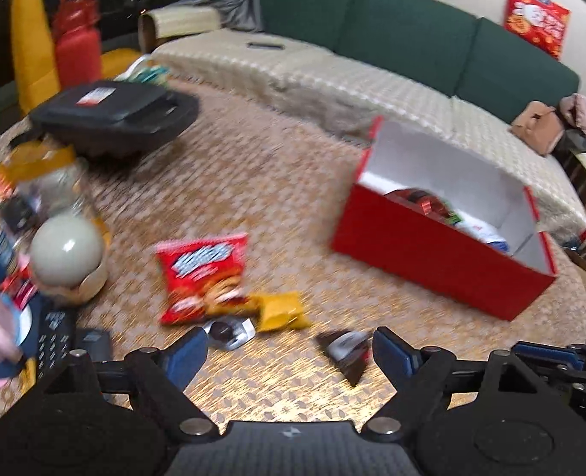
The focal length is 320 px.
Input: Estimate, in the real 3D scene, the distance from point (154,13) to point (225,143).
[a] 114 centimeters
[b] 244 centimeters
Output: a
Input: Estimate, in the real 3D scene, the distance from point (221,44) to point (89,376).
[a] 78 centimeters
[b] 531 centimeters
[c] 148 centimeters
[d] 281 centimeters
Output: c
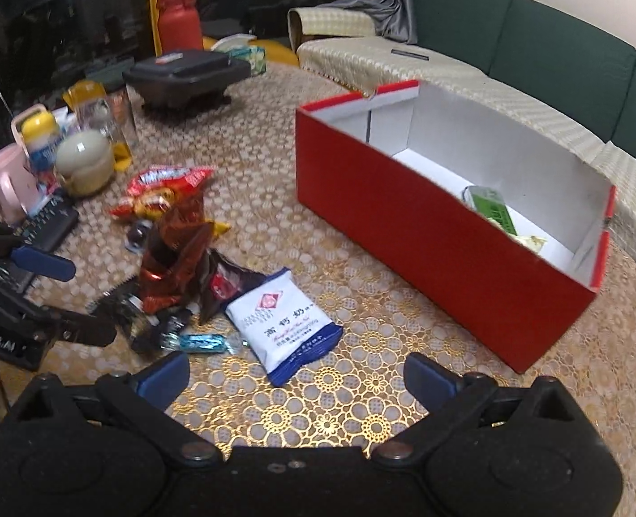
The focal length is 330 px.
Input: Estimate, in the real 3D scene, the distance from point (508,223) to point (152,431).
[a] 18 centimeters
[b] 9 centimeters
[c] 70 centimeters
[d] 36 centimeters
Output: d
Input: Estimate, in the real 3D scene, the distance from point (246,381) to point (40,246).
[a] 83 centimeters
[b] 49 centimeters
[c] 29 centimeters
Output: c
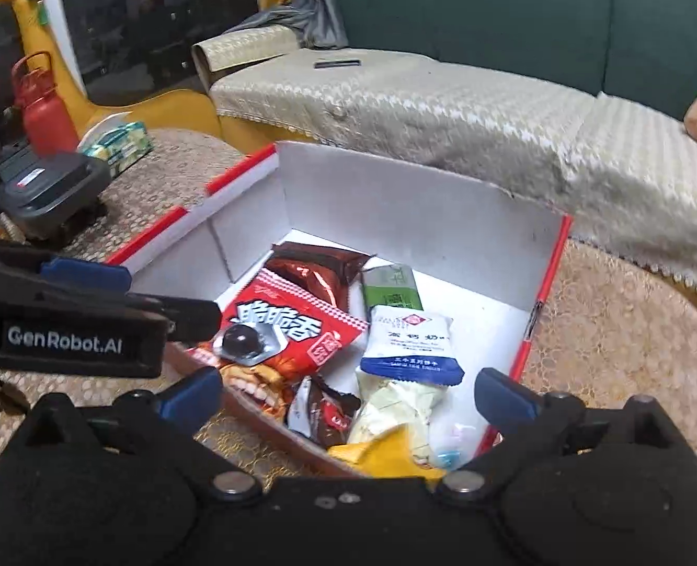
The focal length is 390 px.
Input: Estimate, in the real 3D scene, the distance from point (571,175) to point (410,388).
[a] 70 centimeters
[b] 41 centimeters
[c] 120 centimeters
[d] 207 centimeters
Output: a
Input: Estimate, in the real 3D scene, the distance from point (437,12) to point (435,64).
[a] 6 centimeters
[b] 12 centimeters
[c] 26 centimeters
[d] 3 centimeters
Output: c
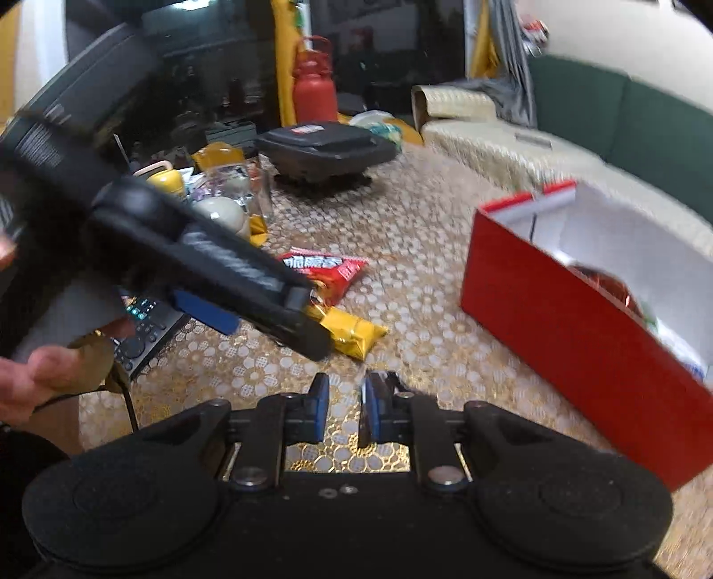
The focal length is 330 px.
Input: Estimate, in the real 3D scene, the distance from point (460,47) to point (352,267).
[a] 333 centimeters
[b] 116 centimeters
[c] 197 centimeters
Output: c
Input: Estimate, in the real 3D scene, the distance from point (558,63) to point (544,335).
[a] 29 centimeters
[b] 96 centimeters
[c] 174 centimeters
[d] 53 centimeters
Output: c
